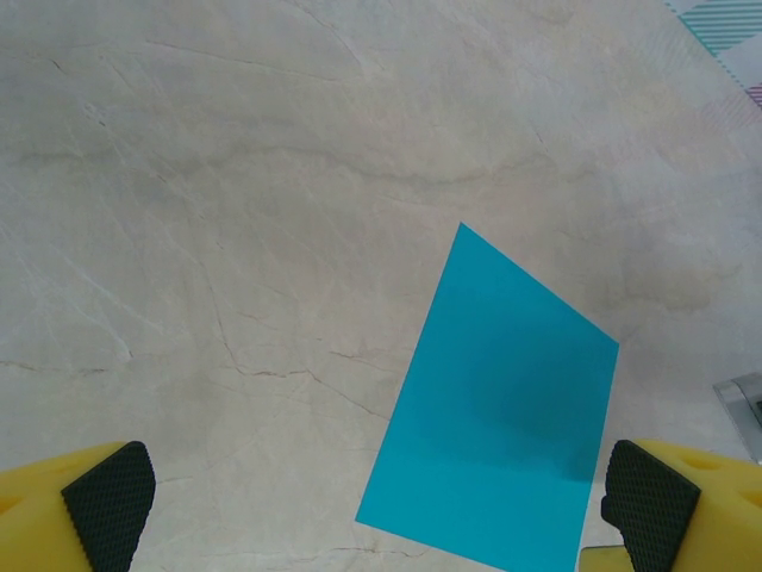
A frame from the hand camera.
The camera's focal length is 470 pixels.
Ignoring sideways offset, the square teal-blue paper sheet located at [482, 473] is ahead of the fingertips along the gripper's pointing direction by 14.4 cm.
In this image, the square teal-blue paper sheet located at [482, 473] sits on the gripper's right.
